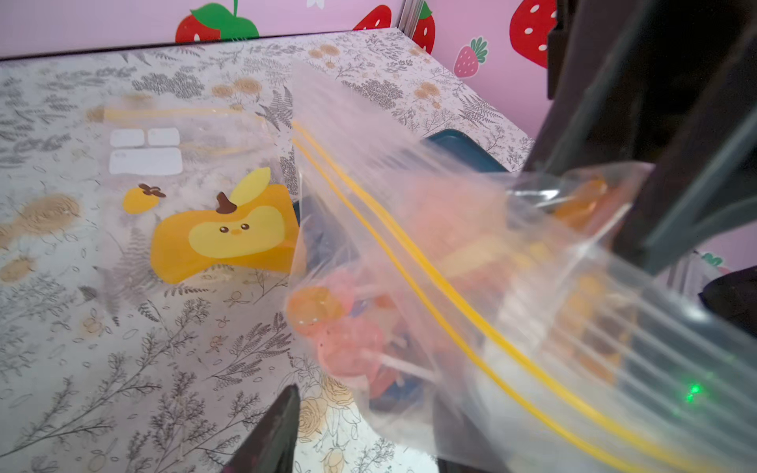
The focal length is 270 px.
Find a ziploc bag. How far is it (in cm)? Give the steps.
Pixel: (159, 168)
Edges: (101, 200), (291, 202)
Size in pixels = sqrt((291 - 101)^2 + (202 - 200)^2) = 190 px
Physical size ≈ 19.2 cm
Depth = focal length * physical size / size in pixels = 270 * 19.2 / 190 = 27.3 cm
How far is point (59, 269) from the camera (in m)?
0.230
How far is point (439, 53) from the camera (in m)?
0.678
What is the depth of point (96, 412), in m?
0.191
